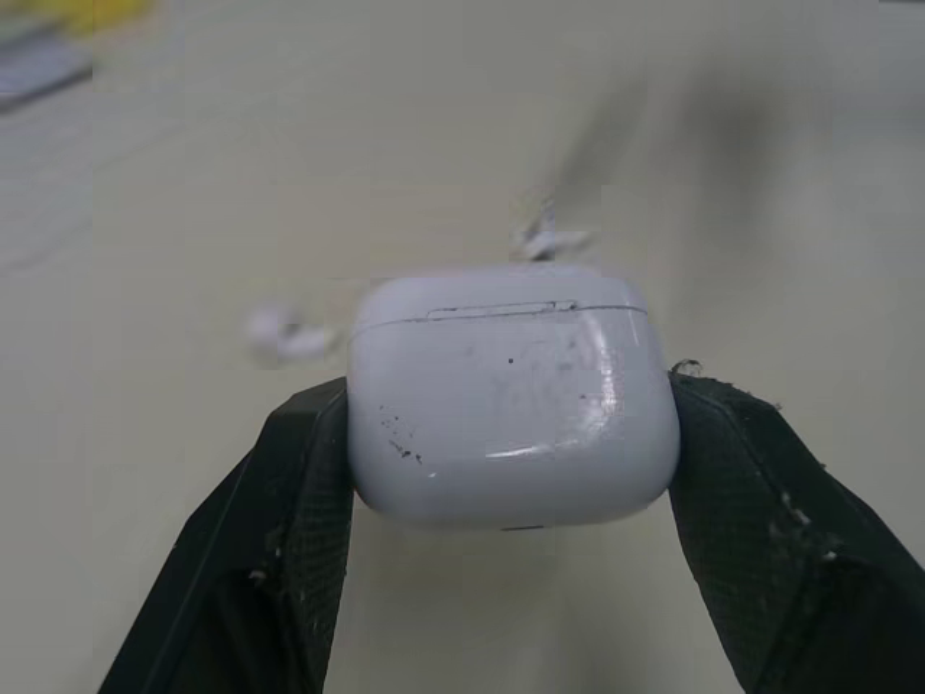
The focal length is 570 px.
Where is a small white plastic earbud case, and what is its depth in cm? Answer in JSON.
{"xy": [512, 404], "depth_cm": 8.3}
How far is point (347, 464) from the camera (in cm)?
8.7
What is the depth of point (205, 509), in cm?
6.6
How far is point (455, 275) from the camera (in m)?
0.098
